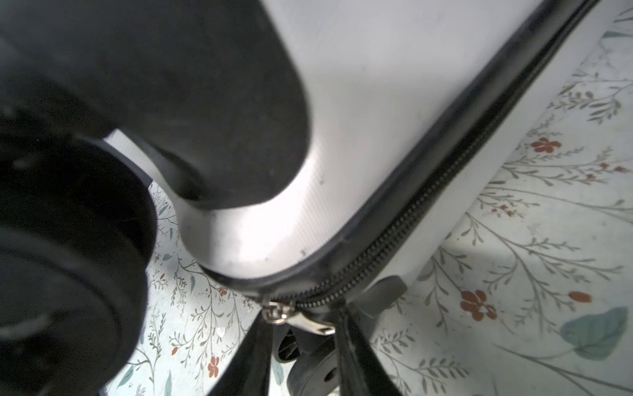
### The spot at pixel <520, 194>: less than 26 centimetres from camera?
yep

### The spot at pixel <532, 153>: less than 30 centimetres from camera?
yep

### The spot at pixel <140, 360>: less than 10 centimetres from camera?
nope

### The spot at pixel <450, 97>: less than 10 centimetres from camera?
yep

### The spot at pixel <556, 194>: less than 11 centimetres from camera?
nope

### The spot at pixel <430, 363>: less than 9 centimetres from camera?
nope

